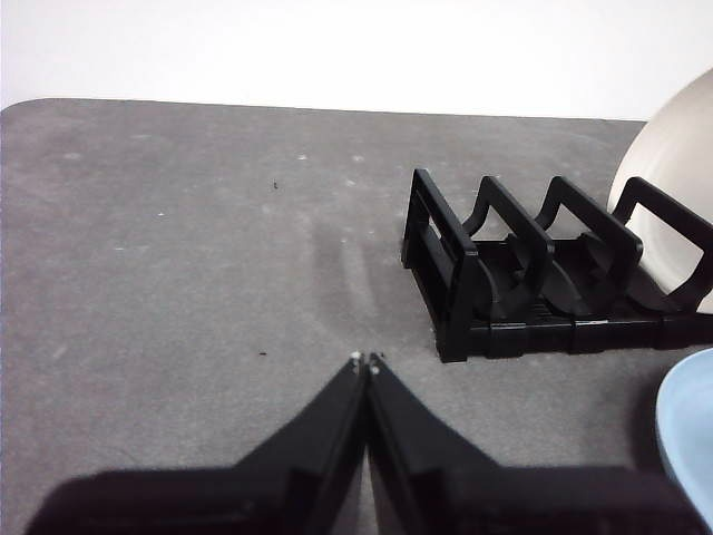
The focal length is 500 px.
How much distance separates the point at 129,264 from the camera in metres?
0.364

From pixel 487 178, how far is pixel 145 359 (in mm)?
256

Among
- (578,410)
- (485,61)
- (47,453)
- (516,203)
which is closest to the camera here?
(47,453)

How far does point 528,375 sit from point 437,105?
55.0cm

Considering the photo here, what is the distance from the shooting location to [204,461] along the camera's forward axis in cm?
23.7

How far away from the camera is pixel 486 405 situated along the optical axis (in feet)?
0.923

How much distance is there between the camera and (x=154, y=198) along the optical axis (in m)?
0.455

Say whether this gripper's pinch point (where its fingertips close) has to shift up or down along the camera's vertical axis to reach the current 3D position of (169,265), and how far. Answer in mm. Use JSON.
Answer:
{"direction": "up", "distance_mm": 29}

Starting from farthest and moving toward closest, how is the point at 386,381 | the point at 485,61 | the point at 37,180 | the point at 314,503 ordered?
the point at 485,61 → the point at 37,180 → the point at 386,381 → the point at 314,503

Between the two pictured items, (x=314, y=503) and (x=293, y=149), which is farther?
(x=293, y=149)

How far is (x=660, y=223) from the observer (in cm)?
38.9

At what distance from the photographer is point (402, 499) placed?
7.9 centimetres

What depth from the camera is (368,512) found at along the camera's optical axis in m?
0.225

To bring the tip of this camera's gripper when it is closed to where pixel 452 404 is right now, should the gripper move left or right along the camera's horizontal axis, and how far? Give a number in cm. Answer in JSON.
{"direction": "right", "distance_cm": 4.9}

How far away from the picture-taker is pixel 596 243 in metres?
0.403

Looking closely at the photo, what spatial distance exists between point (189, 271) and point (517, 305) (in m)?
0.226

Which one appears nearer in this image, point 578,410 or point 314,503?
point 314,503

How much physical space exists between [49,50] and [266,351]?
0.609 meters

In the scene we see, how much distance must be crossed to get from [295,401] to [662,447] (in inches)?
7.11

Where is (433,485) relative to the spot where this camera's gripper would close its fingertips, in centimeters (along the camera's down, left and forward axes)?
(-0.1, -0.8, -7.2)

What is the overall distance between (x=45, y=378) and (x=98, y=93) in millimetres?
557

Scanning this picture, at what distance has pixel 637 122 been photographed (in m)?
0.800

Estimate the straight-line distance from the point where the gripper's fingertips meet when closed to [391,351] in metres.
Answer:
0.181

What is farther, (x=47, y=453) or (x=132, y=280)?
(x=132, y=280)

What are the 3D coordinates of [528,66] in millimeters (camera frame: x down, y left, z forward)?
(-295, -239, 742)

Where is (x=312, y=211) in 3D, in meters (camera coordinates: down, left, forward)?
(-0.052, 0.048, 0.461)

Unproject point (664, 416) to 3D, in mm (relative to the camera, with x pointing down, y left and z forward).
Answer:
(76, -154, 261)
